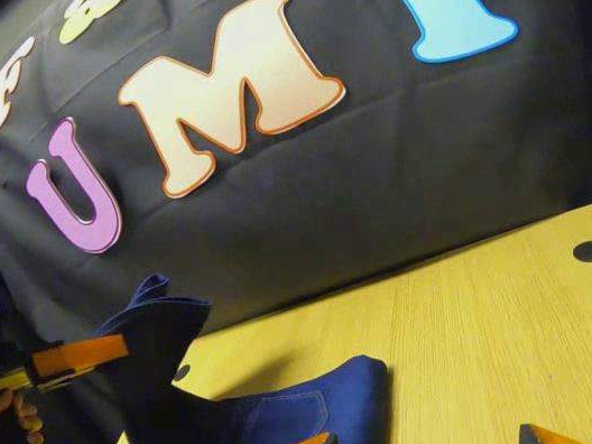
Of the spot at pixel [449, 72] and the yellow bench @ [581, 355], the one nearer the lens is the yellow bench @ [581, 355].
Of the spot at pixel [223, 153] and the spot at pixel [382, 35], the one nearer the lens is the spot at pixel [382, 35].
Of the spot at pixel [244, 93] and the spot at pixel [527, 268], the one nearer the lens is the spot at pixel [527, 268].
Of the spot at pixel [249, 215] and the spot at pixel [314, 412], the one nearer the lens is the spot at pixel [314, 412].
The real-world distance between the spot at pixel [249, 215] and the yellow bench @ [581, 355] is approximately five hundred eighty-two millimetres.
